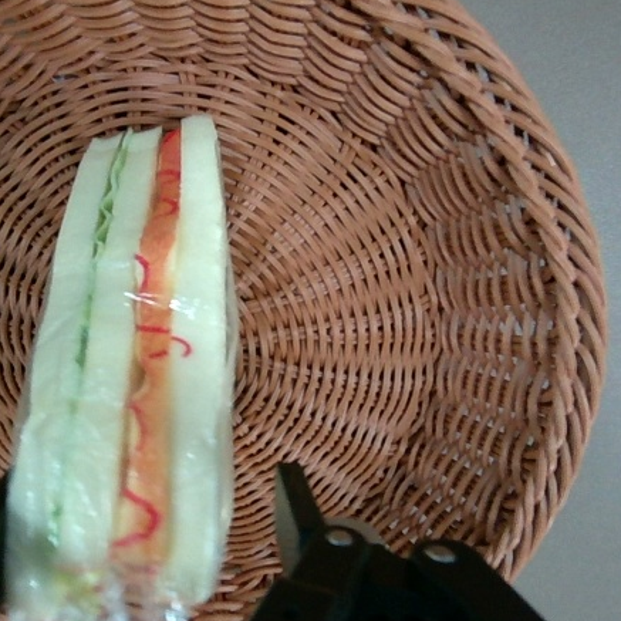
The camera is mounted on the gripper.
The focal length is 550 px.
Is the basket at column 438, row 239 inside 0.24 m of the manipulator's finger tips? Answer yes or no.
Yes

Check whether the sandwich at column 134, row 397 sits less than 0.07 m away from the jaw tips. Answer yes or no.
Yes

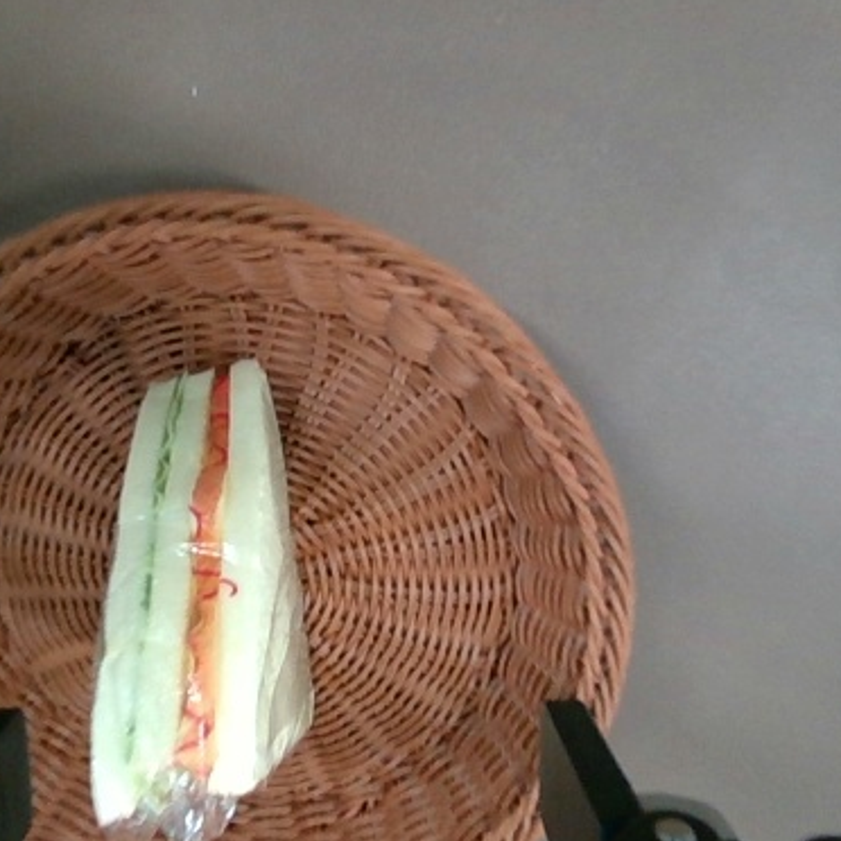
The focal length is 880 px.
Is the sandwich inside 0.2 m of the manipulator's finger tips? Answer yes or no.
Yes

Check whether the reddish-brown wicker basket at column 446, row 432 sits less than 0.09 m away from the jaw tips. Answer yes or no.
No

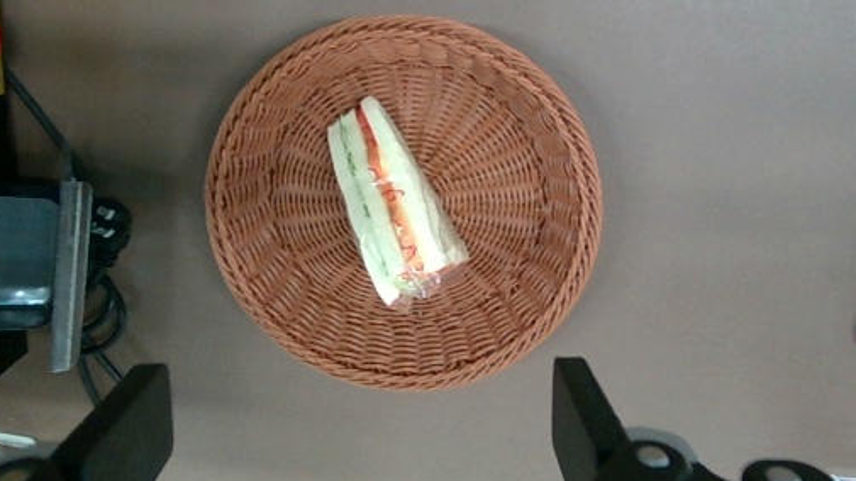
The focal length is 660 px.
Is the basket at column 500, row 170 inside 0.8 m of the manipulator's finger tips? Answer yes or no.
Yes

